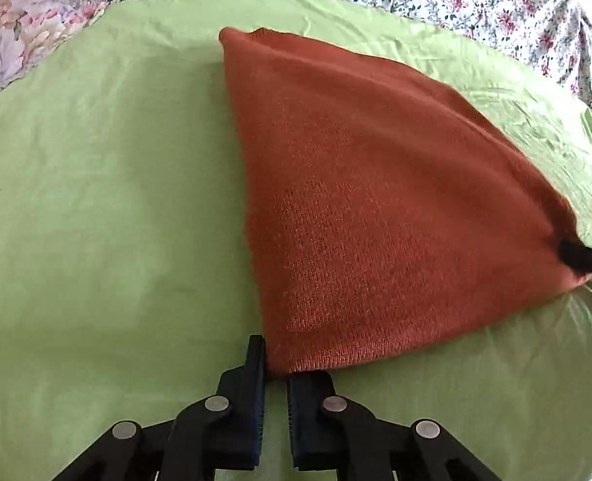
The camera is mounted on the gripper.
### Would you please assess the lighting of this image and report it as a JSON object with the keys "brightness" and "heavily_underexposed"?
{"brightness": "well lit", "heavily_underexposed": false}

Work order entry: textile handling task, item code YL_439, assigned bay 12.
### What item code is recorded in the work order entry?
YL_439

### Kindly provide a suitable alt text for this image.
A black gripper is positioned at the edge of a reddish-brown knitted textile on a green cloth.

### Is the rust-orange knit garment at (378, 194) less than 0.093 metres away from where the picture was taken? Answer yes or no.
no

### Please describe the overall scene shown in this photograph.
A rust-coloured knitted item lies on a wrinkled light green cloth, with floral-patterned fabric visible at the upper corners. The black jaws of a gripper are at the near edge of the knitted item, and another dark object touches it at the right side of the frame.

